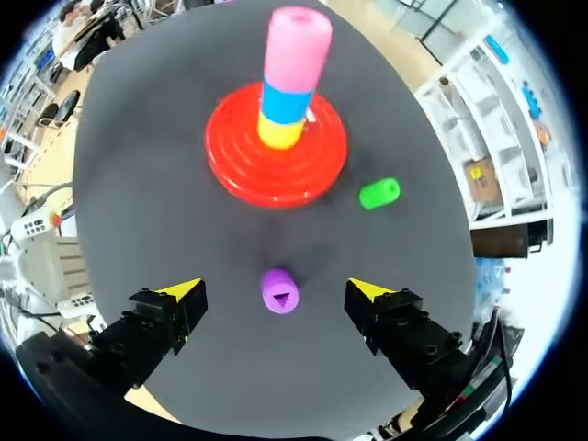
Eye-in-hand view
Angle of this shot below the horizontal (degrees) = 79
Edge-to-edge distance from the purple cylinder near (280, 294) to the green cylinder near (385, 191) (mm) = 123
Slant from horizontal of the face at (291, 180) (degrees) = 3
